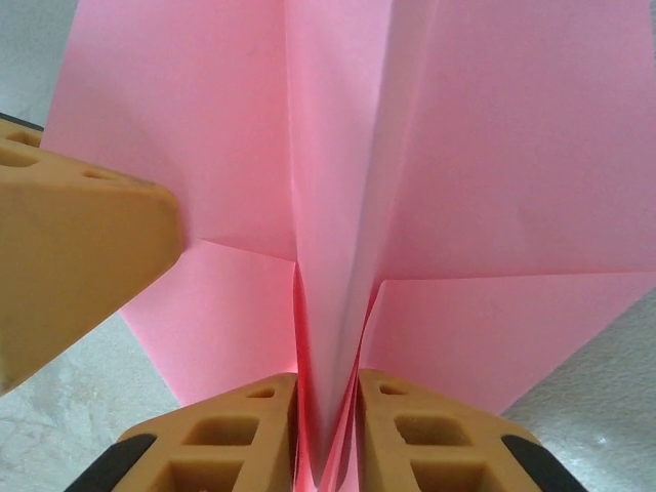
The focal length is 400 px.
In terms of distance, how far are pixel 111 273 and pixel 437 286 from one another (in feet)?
0.22

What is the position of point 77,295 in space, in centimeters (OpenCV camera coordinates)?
(-4.0, 0.8, 6.4)

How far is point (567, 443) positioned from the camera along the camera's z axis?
0.09 meters

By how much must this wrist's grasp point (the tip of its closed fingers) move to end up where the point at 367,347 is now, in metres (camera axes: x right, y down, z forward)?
(0.010, -0.008, 0.006)

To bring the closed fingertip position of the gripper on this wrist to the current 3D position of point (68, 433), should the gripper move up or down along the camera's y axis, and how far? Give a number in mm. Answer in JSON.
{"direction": "down", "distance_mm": 51}

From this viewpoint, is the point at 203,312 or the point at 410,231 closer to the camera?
the point at 410,231

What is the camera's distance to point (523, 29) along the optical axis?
7.7 cm

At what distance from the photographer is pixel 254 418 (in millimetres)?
70

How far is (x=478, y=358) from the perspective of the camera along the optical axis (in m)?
0.09

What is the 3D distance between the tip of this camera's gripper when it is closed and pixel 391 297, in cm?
2.6

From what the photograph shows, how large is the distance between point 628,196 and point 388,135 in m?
0.05

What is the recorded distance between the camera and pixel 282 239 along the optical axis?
109 millimetres

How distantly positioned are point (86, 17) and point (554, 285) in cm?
13.7

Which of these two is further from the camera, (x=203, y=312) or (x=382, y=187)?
(x=203, y=312)

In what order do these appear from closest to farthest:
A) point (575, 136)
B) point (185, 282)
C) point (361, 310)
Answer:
point (575, 136) → point (361, 310) → point (185, 282)

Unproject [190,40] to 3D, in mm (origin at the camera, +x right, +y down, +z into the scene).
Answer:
(-35, -52, 103)

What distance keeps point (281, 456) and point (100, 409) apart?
136 mm

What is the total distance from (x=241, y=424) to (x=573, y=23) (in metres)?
0.10

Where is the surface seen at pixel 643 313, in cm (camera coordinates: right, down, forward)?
(6.2, 1.4, 7.9)

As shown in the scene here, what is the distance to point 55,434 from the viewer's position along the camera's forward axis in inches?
7.27

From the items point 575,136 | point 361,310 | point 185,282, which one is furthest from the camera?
point 185,282

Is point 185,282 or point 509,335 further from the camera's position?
point 185,282

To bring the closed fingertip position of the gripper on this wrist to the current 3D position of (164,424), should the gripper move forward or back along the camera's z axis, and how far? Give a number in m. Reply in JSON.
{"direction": "back", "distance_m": 0.027}

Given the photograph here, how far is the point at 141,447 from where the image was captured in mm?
61

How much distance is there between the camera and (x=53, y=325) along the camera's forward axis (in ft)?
0.20

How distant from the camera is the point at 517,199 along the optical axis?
83 mm
